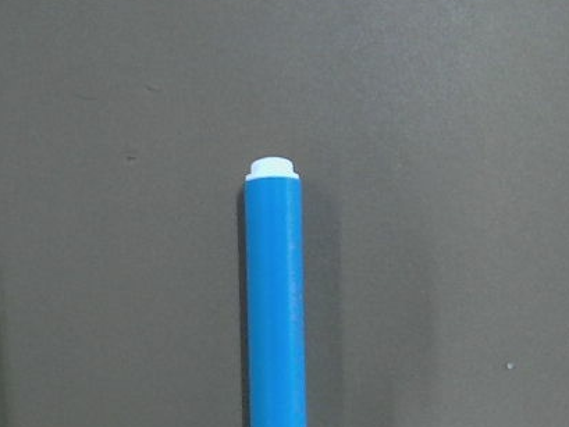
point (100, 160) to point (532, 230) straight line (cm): 13
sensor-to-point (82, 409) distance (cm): 18
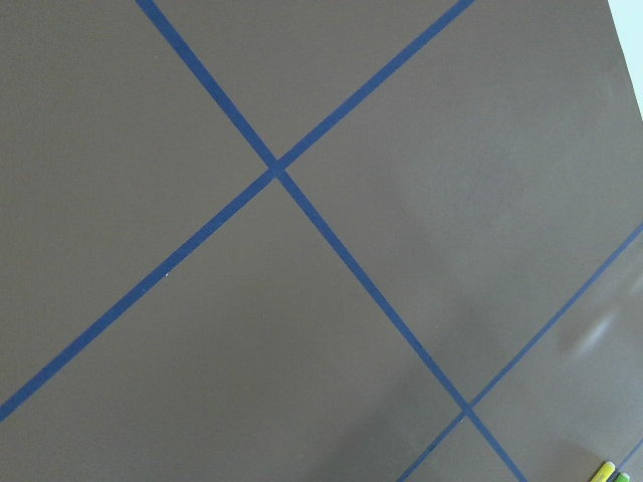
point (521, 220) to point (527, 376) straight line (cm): 22
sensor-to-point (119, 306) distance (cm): 38
